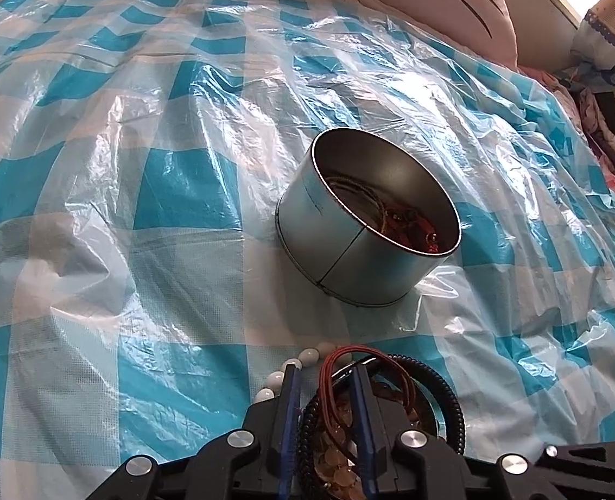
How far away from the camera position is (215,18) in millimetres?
351

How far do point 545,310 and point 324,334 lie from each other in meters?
0.21

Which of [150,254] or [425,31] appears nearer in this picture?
[150,254]

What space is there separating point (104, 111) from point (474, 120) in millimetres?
471

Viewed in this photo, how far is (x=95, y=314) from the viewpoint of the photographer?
0.11 meters

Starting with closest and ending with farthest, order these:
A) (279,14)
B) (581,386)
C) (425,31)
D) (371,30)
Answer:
(581,386) → (279,14) → (371,30) → (425,31)

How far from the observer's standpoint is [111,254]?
0.13 m

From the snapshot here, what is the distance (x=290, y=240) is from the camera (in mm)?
177

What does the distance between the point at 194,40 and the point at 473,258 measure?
0.34 metres

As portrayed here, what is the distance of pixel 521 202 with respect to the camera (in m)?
0.30

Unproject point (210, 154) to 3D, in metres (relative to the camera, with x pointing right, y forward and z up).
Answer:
(-0.057, 0.188, 0.057)

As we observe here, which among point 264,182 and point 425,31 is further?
point 425,31

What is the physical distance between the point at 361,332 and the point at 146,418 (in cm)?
11.3

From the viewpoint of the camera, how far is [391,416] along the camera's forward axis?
0.09 metres

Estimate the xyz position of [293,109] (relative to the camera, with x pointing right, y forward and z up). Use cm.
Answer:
(-1.2, 25.3, 11.3)

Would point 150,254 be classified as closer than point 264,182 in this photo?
Yes

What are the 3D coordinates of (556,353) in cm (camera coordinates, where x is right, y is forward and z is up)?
(20.6, 21.1, -7.9)

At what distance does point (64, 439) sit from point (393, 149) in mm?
231

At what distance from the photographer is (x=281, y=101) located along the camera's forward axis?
25.2cm

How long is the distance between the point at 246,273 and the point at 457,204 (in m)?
0.18

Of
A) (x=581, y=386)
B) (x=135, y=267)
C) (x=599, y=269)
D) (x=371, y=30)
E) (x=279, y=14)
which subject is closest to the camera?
(x=135, y=267)

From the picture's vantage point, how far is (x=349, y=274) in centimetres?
16.5

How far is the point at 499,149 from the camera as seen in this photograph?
38.3 centimetres
